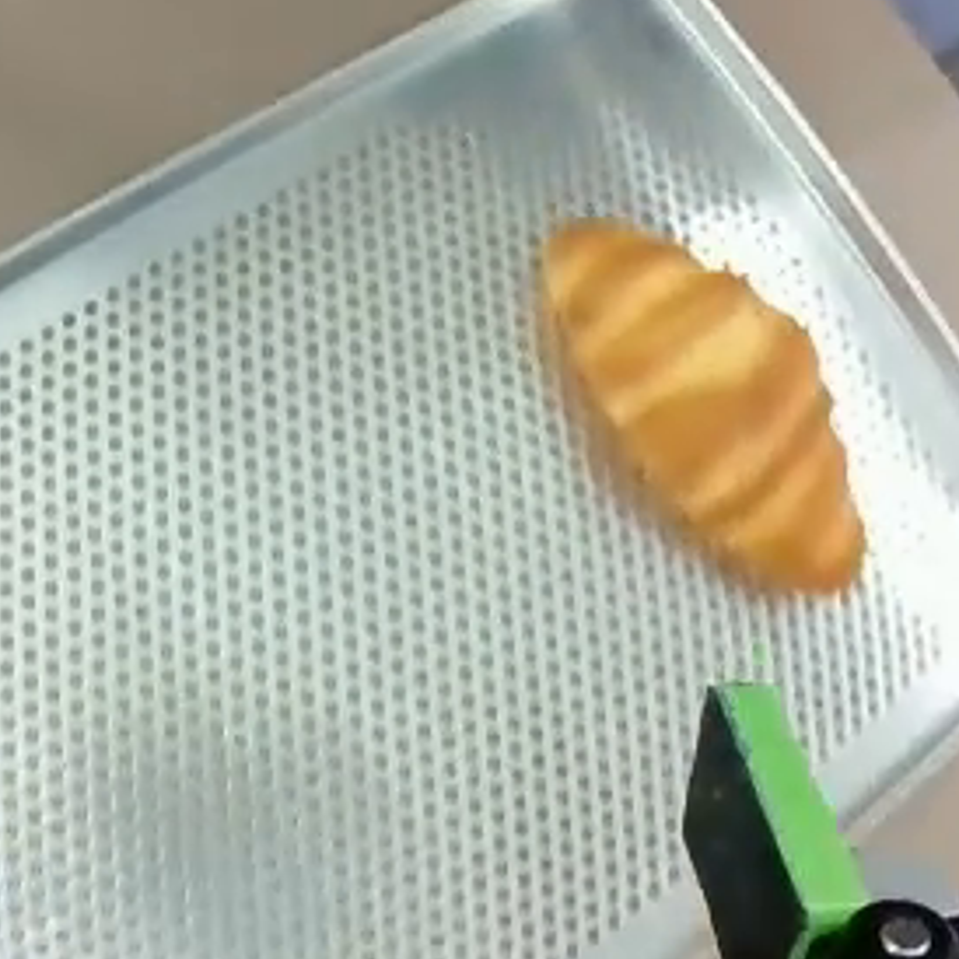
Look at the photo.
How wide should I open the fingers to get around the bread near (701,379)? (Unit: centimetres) Around 6.9cm across.
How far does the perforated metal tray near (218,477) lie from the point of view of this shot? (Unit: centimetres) I'd estimate 39.1cm.
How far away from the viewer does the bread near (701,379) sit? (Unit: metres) That's 0.366m.
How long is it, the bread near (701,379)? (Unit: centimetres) It measures roughly 13.8cm.
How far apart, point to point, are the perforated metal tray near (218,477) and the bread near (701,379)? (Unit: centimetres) Straight line: 15.0cm.
